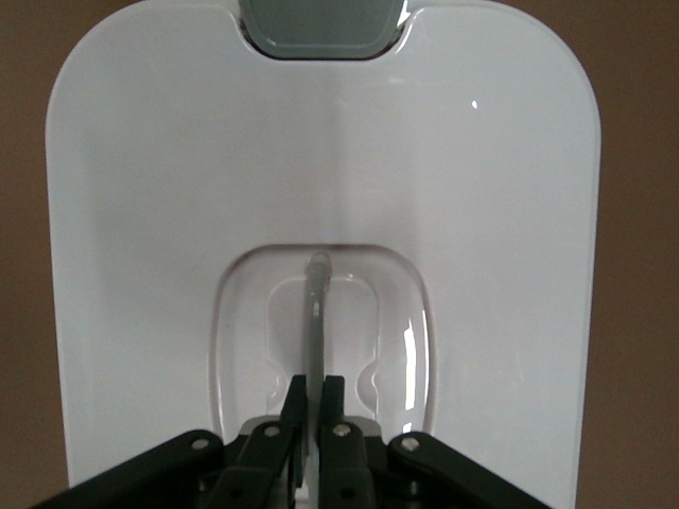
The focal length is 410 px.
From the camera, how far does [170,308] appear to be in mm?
184

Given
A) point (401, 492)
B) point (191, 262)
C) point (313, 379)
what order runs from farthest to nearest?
point (191, 262), point (313, 379), point (401, 492)

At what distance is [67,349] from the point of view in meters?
0.18

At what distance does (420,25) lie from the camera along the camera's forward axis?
6.45 inches

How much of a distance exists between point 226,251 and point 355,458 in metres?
0.11

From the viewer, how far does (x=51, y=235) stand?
177 mm

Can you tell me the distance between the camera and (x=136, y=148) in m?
0.17

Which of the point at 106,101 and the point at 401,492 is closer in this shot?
the point at 401,492

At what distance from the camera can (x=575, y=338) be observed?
0.18 meters

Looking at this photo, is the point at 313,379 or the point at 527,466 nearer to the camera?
the point at 313,379

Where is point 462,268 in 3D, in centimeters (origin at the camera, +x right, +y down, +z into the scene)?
(5.2, 0.4, 18.0)

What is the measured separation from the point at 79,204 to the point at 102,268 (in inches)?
1.15

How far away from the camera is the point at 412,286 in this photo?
18.3 cm

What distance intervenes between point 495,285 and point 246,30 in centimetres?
14.9

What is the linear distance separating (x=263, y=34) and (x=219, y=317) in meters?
0.12

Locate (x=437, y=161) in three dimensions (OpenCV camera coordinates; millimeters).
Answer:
(40, -41, 172)

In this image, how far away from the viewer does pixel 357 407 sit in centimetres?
19.0

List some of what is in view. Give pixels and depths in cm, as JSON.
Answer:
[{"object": "thin grey handle", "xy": [316, 296], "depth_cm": 17.5}, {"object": "lid", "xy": [137, 212], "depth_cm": 17.6}]
